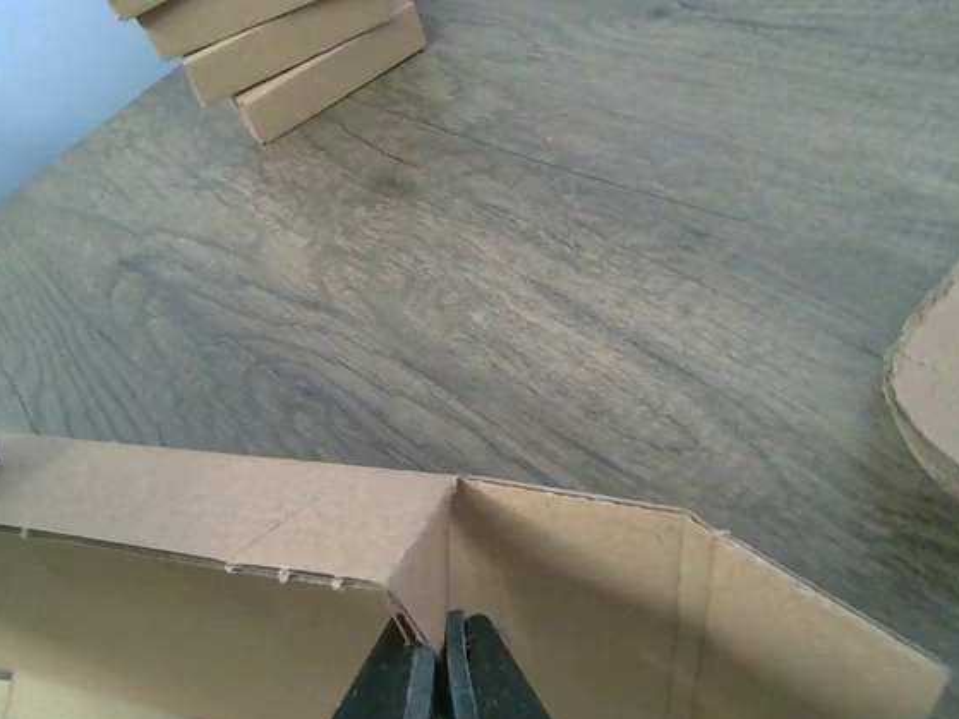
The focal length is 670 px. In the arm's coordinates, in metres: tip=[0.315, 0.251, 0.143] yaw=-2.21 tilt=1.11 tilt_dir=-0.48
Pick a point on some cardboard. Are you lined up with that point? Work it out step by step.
Cardboard: pixel (932, 368)
Going straight down, the gripper lands at: (438, 653)
Offset right in the image: about 0.131 m
Offset up in the image: about 0.111 m
Image right, in the arm's axes = (cos(yaw), sin(yaw)) = (cos(-2.21), sin(-2.21)) = (-0.597, -0.803)
Image up, in the arm's axes = (-sin(yaw), cos(yaw)) = (0.803, -0.597)
Move = offset right * image right + offset up * image up = 0.131 * (-0.597, -0.803) + 0.111 * (0.803, -0.597) = (0.011, -0.171) m
Goal = tip + move = (0.315, 0.251) + (0.011, -0.171) = (0.326, 0.080) m
Length of the move = sqrt(0.011^2 + (-0.171)^2) = 0.171 m
Lined up (within 0.02 m)? 0.171 >= 0.02, so no
